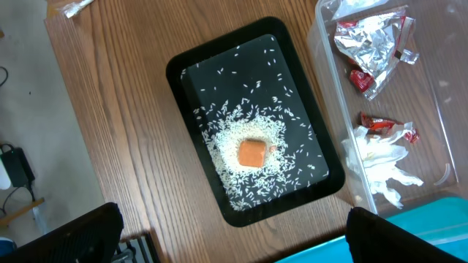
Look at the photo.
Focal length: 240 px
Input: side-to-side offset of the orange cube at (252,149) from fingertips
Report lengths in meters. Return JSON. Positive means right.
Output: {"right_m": 0.027}
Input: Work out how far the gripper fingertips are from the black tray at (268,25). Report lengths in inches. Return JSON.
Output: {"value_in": 13.4}
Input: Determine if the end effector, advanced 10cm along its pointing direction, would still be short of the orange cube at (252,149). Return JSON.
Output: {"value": true}
